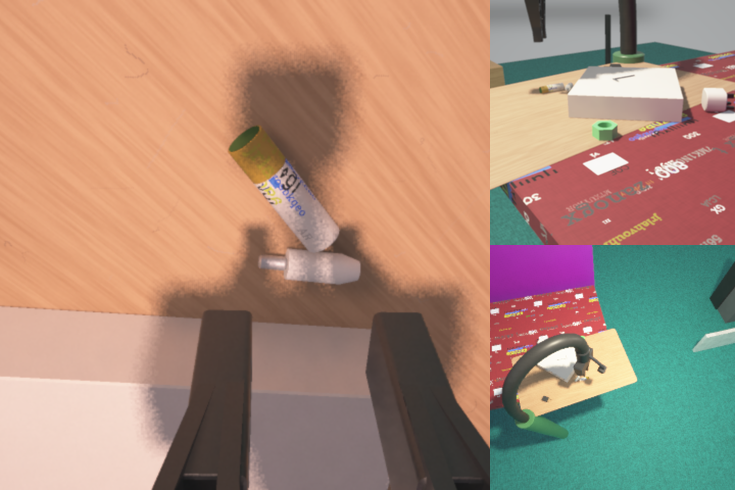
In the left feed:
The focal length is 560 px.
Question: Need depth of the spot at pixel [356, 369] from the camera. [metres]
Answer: 0.220 metres

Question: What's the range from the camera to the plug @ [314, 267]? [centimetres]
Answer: 21.2 centimetres

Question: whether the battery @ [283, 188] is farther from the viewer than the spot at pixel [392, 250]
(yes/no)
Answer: no

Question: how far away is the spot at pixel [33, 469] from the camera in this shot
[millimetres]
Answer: 227 millimetres

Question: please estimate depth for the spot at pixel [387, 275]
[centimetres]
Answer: 22.9 centimetres

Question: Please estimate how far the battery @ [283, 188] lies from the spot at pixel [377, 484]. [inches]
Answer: 5.4 inches

